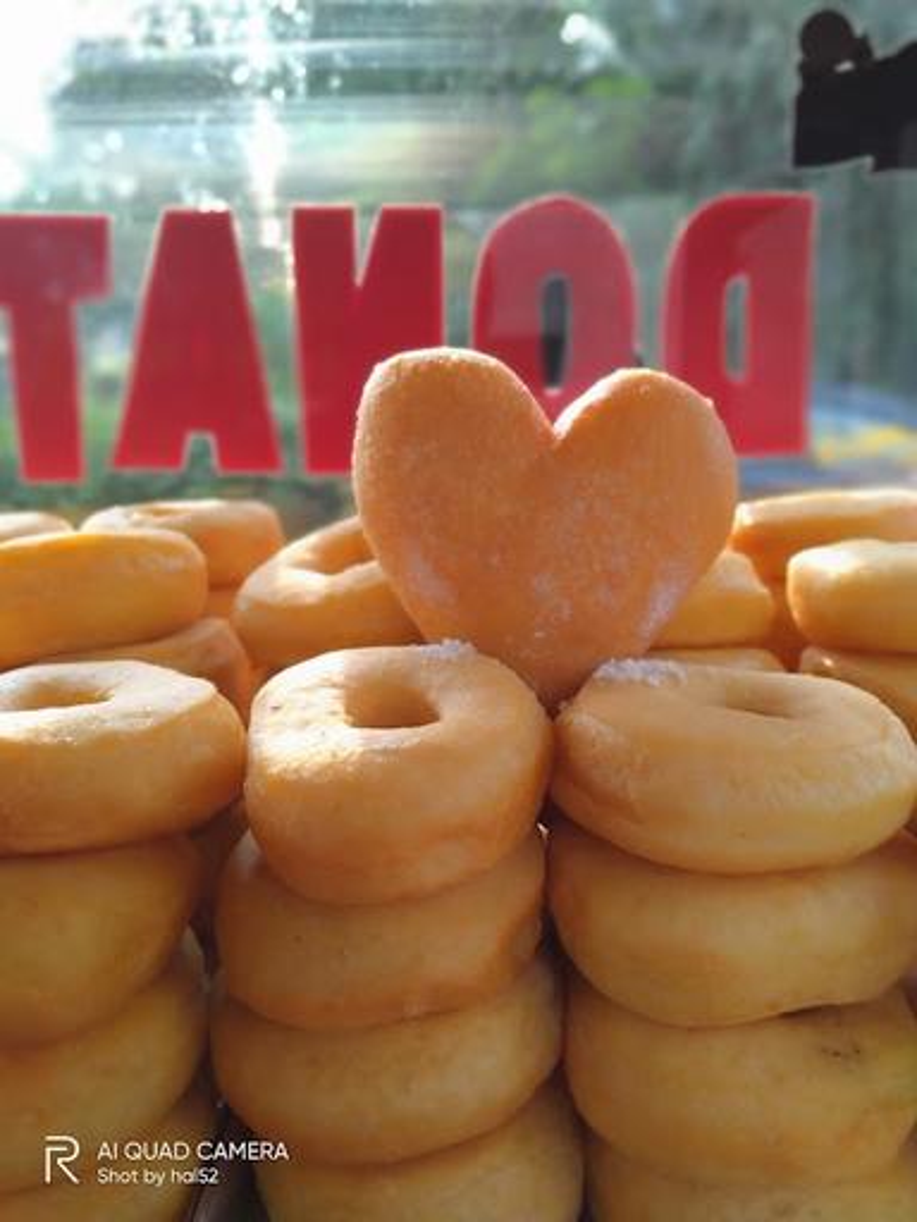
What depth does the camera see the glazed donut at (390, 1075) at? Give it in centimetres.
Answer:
The camera is 40.1 centimeters from the glazed donut at (390, 1075).
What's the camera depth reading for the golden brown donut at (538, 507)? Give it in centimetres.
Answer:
It's roughly 44.1 centimeters from the lens.
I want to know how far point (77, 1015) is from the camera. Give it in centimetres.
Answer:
The camera is 40.2 centimeters from point (77, 1015).
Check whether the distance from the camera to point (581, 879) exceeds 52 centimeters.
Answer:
no
